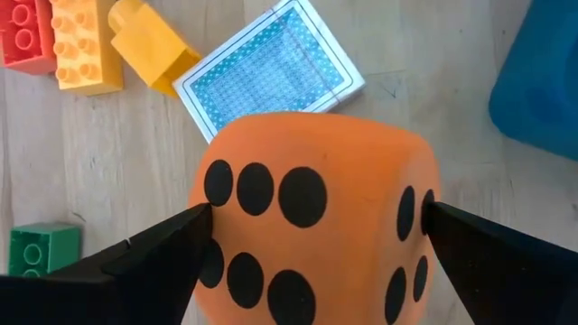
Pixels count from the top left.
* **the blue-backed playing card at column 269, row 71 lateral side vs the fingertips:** Left.
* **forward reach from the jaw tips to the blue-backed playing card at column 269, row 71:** 5.6 centimeters.
